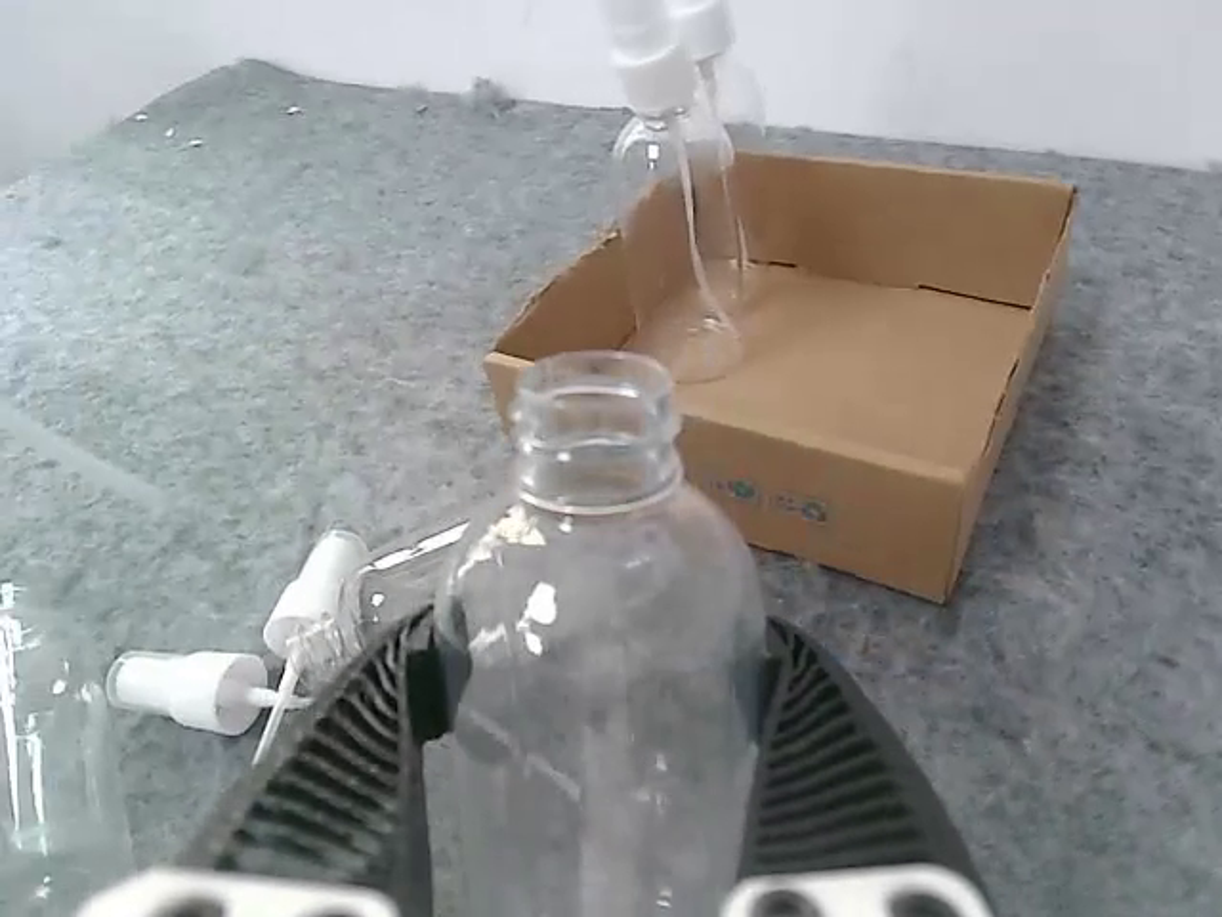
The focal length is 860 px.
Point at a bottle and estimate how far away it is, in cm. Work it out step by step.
Position in the image: (600, 612)
Endpoints: (438, 634), (762, 634)
Span in the image = 762 − 438 = 324 px
Actual span ≈ 4.5 cm
Distance = focal length × actual span / span in the image = 860 × 4.5 / 324 = 11.9 cm
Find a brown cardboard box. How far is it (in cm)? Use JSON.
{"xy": [905, 281], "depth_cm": 35.5}
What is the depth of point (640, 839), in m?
0.12
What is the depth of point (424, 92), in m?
0.59
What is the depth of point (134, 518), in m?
0.33
